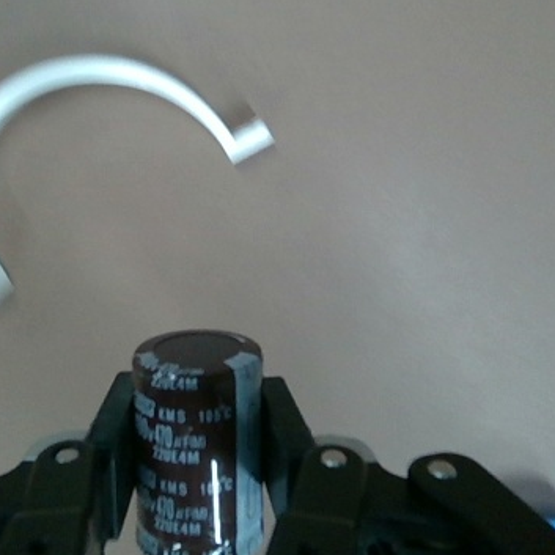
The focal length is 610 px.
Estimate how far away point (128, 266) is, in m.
0.36
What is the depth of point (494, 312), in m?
0.38
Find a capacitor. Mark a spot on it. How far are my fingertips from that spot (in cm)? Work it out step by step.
Where the fingertips would meet: pixel (202, 429), depth ≈ 16.4 cm
Capacitor: pixel (198, 379), depth ≈ 12.7 cm
Ahead = object depth - fingertip depth = 12.7 - 16.4 = -3.7 cm
Right of the fingertips ≈ 0.2 cm
Down from the fingertips ≈ -2.5 cm
Total distance = sqrt(ahead^2 + right^2 + down^2) = sqrt((-3.7)^2 + 0.2^2 + (-2.5)^2) = 4.5 cm
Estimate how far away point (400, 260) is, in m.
0.36
